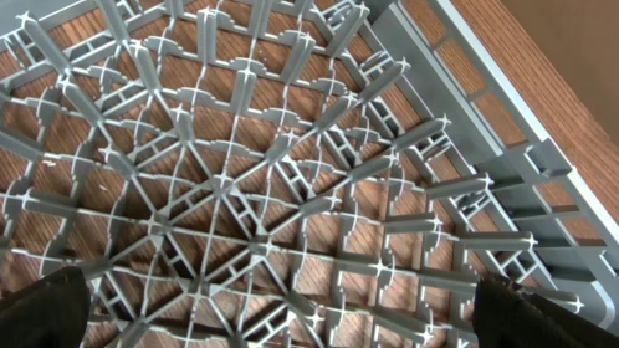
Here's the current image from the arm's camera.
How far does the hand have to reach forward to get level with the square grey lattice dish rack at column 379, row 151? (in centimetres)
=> 26.6
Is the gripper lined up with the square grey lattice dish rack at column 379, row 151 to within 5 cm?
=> no
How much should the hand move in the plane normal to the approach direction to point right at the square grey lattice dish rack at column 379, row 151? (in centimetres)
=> 9.0 to the right and 9.6 down
